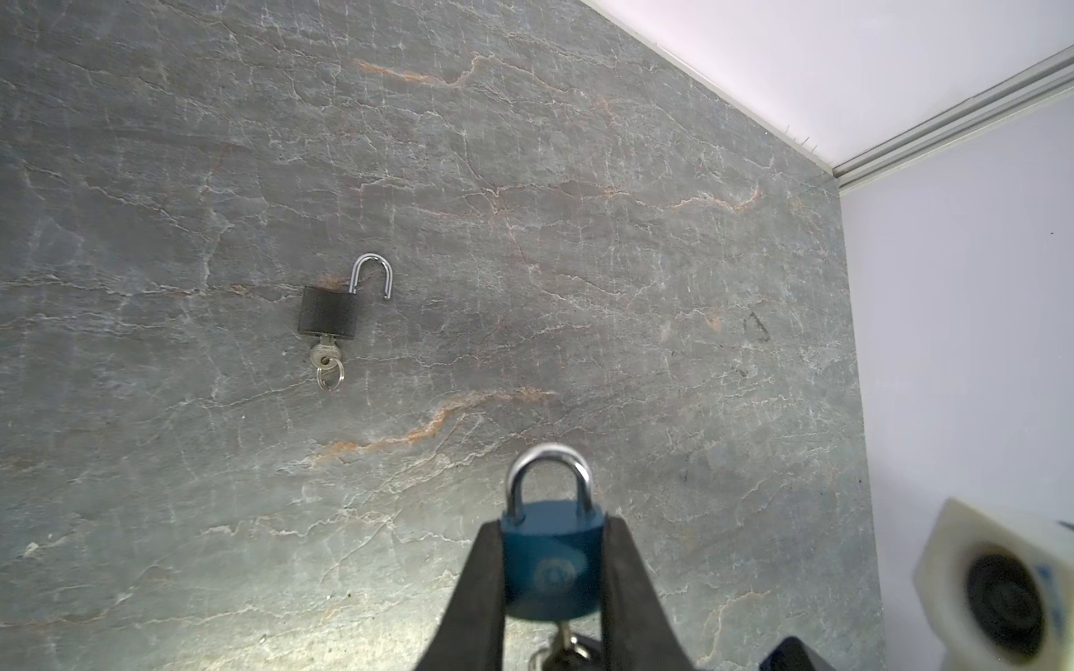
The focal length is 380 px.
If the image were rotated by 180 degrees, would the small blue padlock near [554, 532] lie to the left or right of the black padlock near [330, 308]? left
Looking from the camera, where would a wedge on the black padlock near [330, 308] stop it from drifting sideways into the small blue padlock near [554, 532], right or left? right
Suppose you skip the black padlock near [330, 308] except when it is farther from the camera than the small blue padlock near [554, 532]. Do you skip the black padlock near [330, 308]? no
